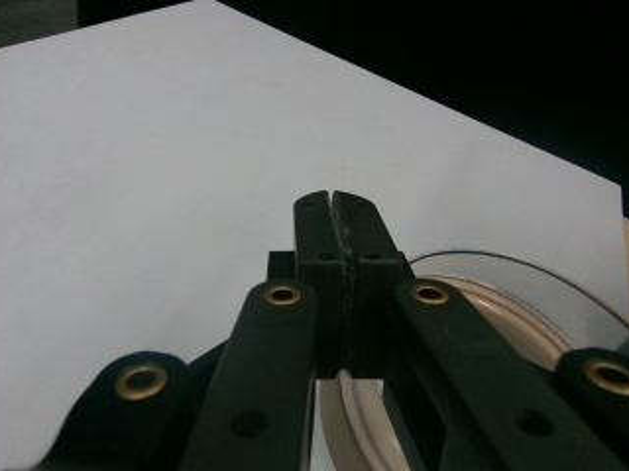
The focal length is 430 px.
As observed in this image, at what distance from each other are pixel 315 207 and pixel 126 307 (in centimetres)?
13.6

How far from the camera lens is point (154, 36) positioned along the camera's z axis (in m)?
0.41

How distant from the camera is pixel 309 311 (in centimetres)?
7.2

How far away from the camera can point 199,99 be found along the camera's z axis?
0.35 metres

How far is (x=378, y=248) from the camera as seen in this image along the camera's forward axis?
0.09 m

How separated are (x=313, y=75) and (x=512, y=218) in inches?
9.45

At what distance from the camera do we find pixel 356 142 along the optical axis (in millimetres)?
371

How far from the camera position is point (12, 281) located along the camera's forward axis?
0.634 ft

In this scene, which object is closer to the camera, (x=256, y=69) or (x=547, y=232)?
(x=547, y=232)

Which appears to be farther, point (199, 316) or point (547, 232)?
point (547, 232)

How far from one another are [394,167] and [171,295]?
0.716ft

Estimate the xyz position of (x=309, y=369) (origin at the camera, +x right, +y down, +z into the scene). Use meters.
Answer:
(-0.001, 0.019, 0.060)

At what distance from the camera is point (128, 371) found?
0.06 m

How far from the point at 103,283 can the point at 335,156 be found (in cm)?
20.5

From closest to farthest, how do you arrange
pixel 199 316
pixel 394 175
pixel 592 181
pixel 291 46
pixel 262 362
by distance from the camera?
pixel 262 362 → pixel 199 316 → pixel 394 175 → pixel 592 181 → pixel 291 46

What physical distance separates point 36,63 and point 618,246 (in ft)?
1.61

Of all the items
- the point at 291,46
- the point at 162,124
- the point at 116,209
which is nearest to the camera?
the point at 116,209

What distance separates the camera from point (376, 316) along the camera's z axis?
0.277 feet

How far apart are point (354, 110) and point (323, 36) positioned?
1.009 ft

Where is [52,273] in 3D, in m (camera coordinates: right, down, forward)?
(-0.127, 0.019, 0.201)

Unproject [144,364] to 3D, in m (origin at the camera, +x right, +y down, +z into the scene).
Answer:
(-0.025, 0.019, 0.061)

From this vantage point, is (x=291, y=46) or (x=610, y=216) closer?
(x=610, y=216)

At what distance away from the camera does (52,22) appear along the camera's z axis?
1478 mm
